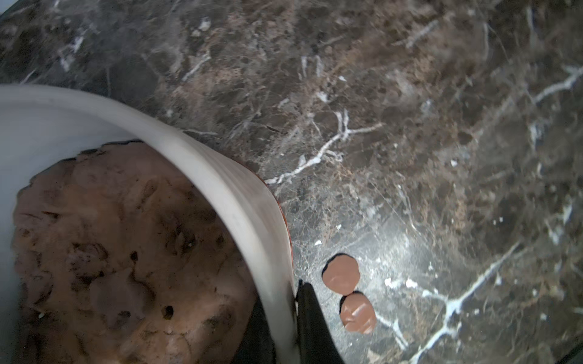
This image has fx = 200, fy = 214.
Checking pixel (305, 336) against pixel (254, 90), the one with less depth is pixel (305, 336).
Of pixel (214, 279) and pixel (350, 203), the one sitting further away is pixel (350, 203).
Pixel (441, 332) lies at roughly 229 mm from the camera.
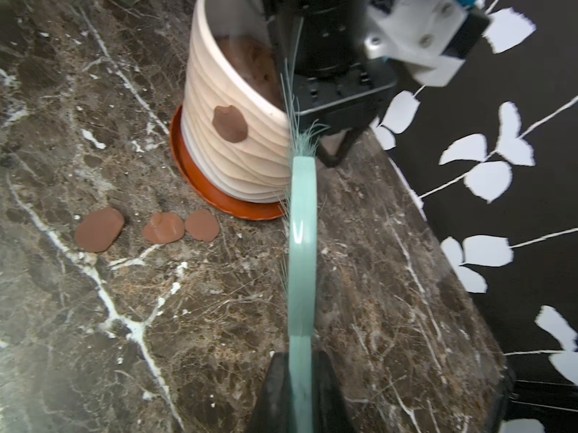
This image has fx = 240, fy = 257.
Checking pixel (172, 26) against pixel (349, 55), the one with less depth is pixel (349, 55).
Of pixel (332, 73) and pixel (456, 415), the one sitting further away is pixel (456, 415).
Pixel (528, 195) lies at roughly 452 mm from the camera.
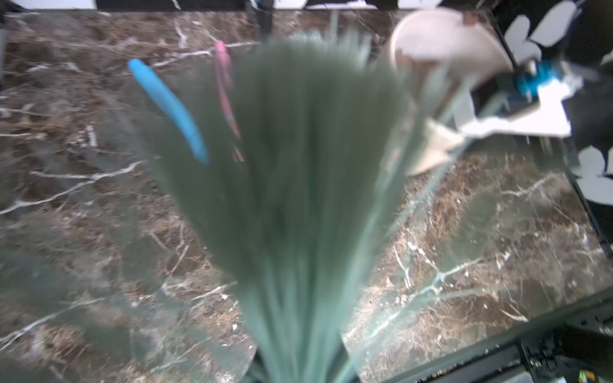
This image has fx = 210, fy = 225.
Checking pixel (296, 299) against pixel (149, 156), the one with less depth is pixel (296, 299).
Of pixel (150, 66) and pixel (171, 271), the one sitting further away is pixel (150, 66).
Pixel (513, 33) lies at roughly 651 mm from the camera.
